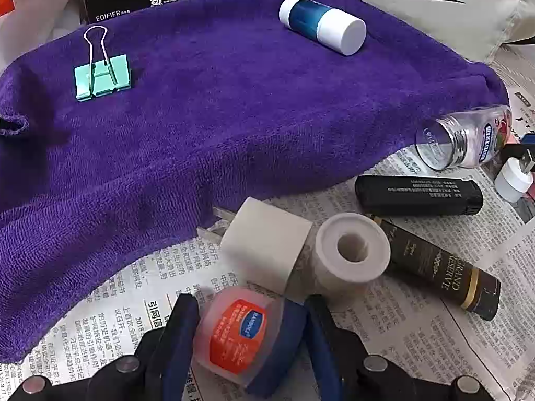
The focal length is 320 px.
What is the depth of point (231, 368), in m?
0.10
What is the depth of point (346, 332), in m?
0.09
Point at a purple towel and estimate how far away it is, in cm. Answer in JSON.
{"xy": [235, 108], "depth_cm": 19.1}
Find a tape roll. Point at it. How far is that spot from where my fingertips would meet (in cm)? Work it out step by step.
Where the fingertips would meet: at (249, 305), depth ≈ 13.1 cm
Tape roll: at (352, 251), depth ≈ 11.7 cm
Ahead = object depth - fingertip depth = 11.7 - 13.1 = -1.4 cm
Right of the fingertips ≈ 3.9 cm
Down from the fingertips ≈ -2.3 cm
Distance = √(ahead² + right² + down²) = √((-1.4)² + 3.9² + (-2.3)²) = 4.7 cm
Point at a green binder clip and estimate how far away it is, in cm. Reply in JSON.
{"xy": [96, 80], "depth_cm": 19.7}
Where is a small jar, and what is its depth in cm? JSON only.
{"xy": [459, 138], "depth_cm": 14.8}
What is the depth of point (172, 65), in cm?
22.4
